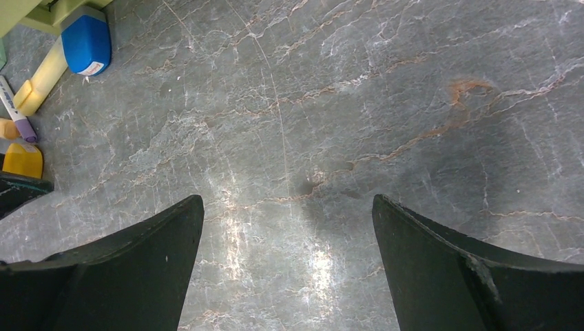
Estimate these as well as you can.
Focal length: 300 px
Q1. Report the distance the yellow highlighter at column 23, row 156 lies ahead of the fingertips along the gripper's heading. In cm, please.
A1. Approx. 13 cm.

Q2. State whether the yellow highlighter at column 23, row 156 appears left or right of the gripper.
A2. Left.

